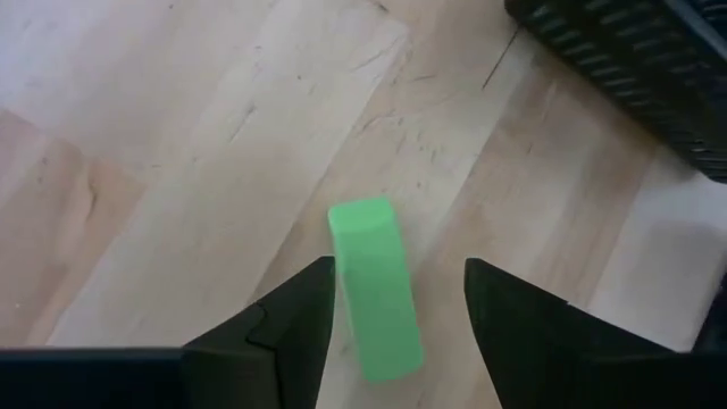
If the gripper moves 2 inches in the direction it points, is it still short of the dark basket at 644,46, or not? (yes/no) no
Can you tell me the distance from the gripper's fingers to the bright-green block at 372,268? 0.016 metres
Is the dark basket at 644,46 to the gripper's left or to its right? right
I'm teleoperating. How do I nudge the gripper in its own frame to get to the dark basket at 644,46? right by 0.077 metres, up by 0.064 metres, forward by 0.029 metres
